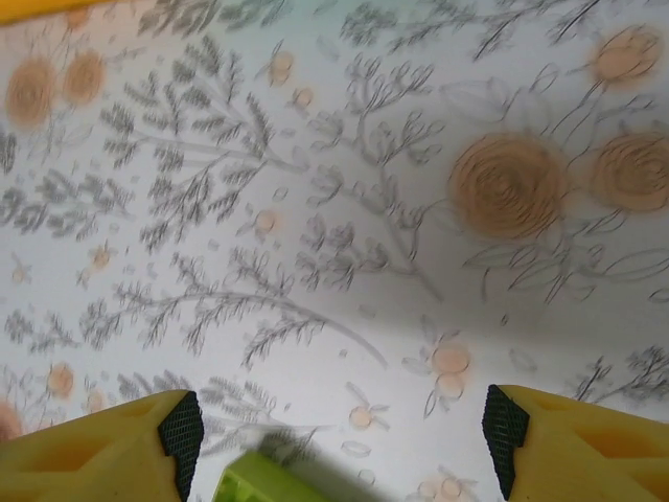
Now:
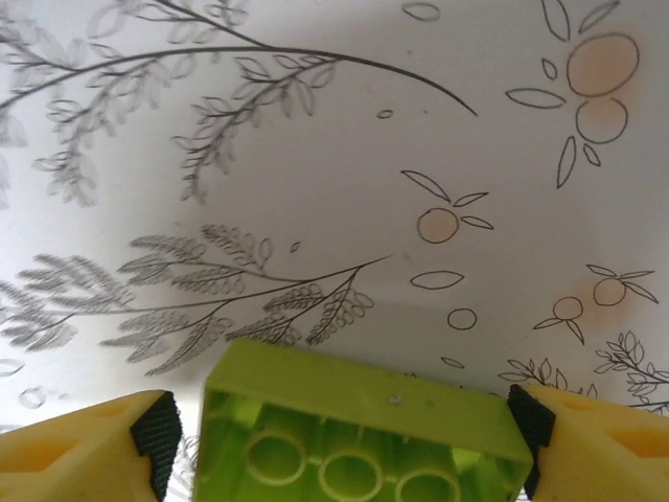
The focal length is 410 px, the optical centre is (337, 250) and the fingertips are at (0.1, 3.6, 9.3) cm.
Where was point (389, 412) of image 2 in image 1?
out of view
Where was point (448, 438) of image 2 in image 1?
out of view
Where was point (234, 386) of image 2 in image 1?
[238, 475]
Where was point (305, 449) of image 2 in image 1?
out of view
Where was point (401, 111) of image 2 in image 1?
[351, 354]
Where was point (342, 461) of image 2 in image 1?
out of view
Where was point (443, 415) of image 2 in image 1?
out of view
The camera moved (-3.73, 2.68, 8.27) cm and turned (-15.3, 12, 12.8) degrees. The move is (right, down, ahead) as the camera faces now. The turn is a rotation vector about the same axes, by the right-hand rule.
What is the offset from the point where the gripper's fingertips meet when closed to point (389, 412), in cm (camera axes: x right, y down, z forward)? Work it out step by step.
Match in image 1: out of view, so can't triangulate
Depth by eye ~ 8.2 cm
Right of the camera = (x - centre x) * depth / focal length = (389 - 337) * 8.2 / 410 = 1.0 cm
Down from the camera = (y - centre y) * depth / focal length = (412 - 250) * 8.2 / 410 = 3.2 cm
Offset = (right, down, depth) - fingertips = (1.0, 3.2, 8.2) - (0.1, 3.6, 9.3) = (0.9, -0.4, -1.1) cm
Would closing now pinch that exact spot? yes
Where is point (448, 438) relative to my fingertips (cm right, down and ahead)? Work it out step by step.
Match in image 1: out of view, so can't triangulate
Depth by eye ~ 7.8 cm
Right of the camera = (x - centre x) * depth / focal length = (448 - 337) * 7.8 / 410 = 2.1 cm
Down from the camera = (y - centre y) * depth / focal length = (438 - 250) * 7.8 / 410 = 3.6 cm
Offset = (right, down, depth) - fingertips = (2.1, 3.6, 7.8) - (0.1, 3.6, 9.3) = (2.0, 0.0, -1.5) cm
Would closing now pinch that exact spot? maybe
